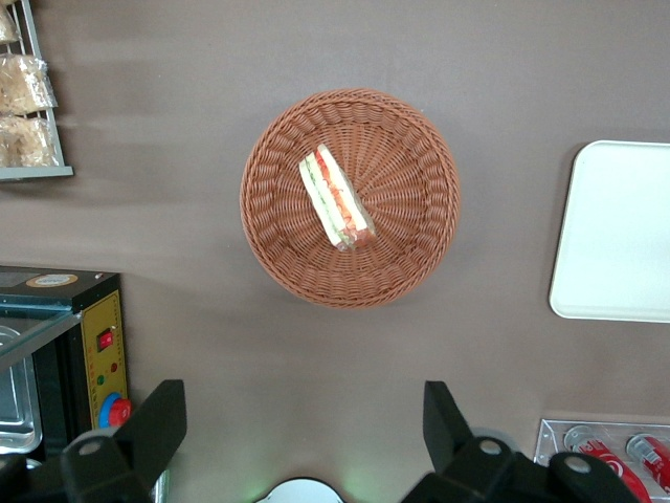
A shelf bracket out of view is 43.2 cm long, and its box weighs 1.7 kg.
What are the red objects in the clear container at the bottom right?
They are red drink cans.
Between the spot @ (335, 196) and the basket @ (408, 190), which is further from where the shot was taken?
I think the basket.
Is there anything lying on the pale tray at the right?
No, it's empty.
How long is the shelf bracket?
43.2 cm
Estimate the distance that separates the spot @ (335, 196) and the tray @ (617, 230).
16.9 inches or so.
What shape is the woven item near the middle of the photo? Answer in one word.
Round
